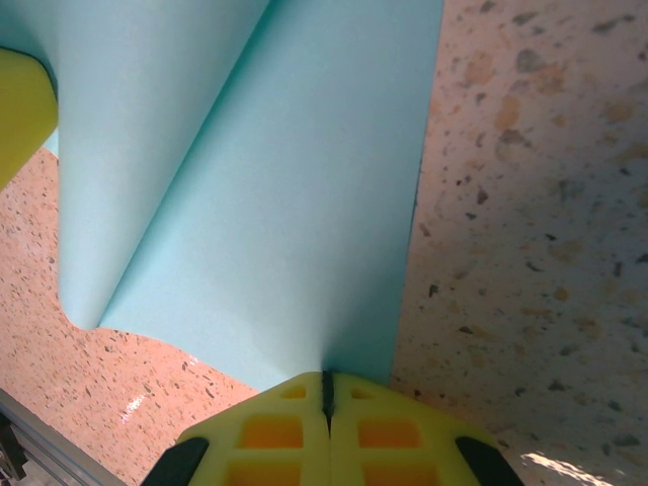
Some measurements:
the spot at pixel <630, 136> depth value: 5 cm.
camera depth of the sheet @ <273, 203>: 8 cm.
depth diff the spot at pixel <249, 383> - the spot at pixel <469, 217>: 5 cm.
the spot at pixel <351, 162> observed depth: 7 cm.
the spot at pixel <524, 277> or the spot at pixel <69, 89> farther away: The spot at pixel <69, 89>.
